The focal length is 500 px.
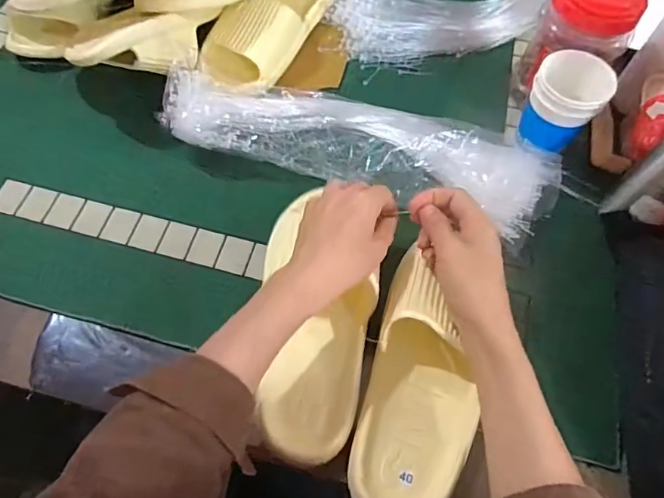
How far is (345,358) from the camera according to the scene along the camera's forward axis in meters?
0.431

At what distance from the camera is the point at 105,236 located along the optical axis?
0.509 m

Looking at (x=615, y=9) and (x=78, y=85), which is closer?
(x=615, y=9)

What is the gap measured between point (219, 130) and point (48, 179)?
19.6 cm

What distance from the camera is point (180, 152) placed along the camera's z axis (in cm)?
56.9

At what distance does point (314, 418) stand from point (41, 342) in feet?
0.870

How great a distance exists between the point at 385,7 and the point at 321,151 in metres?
0.266

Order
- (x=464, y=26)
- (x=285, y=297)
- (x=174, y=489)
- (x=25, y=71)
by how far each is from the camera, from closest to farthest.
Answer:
(x=174, y=489), (x=285, y=297), (x=25, y=71), (x=464, y=26)

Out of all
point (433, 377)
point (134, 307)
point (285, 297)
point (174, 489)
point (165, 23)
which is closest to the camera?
point (174, 489)

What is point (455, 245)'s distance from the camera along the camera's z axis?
405 mm

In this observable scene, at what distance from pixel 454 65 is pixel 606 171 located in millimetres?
226

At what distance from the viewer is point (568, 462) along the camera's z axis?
32.9 cm

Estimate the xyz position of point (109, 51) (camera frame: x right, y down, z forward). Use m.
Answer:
(-0.232, -0.205, 0.515)

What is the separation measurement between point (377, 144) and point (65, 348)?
37.1 centimetres

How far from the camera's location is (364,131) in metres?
0.546

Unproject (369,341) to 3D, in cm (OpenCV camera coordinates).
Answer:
(3.2, 8.3, 44.2)

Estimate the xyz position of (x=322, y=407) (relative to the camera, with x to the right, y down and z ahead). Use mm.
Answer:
(-8, 134, 414)

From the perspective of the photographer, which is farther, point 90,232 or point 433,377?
point 90,232

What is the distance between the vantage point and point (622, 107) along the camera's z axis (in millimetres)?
604

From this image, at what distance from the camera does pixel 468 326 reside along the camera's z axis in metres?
0.376

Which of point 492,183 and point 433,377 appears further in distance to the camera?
point 492,183

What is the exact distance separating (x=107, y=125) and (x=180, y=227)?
16.5 centimetres

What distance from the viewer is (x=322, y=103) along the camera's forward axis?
55.8 cm
